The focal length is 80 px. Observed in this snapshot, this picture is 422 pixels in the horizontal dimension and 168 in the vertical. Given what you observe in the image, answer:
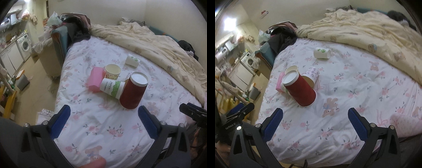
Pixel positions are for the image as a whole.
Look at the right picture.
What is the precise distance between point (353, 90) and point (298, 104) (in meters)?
0.22

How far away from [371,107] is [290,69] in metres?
0.38

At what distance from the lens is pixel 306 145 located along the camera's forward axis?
0.19m

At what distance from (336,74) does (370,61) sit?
18.3 centimetres

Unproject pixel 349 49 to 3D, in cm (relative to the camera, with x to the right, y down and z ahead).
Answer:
(19.8, -21.0, 39.1)

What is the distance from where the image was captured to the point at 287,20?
1102 mm

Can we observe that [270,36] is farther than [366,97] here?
Yes

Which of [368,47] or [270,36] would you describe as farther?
[270,36]

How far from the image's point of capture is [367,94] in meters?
0.23

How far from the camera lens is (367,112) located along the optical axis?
193 mm

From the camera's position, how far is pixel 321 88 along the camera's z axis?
0.32 meters

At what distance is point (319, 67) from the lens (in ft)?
1.35

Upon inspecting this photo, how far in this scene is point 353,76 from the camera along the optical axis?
0.30 metres

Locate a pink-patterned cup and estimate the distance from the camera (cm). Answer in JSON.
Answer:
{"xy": [312, 76], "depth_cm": 31.6}

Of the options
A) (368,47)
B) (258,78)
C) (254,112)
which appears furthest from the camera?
(258,78)

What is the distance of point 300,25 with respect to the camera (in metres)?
1.21

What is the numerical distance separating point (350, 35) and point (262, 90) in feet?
5.63

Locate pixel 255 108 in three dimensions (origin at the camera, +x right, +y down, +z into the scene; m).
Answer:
(-1.173, 0.450, 1.186)
